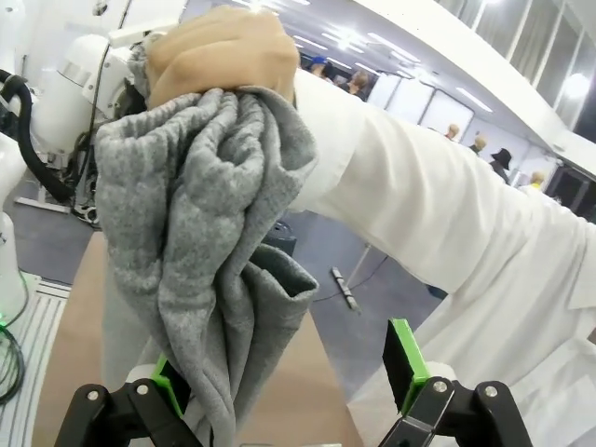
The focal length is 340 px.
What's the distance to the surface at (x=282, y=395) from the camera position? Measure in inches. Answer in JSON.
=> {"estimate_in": 24.0}
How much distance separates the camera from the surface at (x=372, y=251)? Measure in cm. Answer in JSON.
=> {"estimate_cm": 354.5}
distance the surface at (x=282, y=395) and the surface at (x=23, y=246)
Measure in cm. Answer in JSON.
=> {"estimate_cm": 200.2}
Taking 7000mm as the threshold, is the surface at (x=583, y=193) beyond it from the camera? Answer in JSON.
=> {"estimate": false}
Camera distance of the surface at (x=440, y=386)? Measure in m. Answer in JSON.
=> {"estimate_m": 0.095}
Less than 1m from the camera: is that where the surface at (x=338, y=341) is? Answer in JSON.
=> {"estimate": false}
